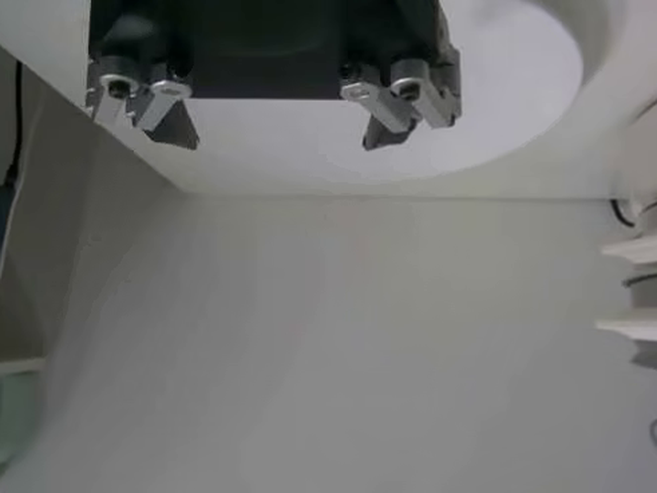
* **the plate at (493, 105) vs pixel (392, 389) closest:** The plate at (493, 105).
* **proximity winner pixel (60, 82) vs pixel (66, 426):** Pixel (60, 82).
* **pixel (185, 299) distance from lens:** 673 mm.
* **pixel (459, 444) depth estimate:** 613 mm.
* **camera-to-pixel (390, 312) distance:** 652 mm.
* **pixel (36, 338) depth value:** 673 mm.
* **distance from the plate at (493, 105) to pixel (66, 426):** 719 mm.
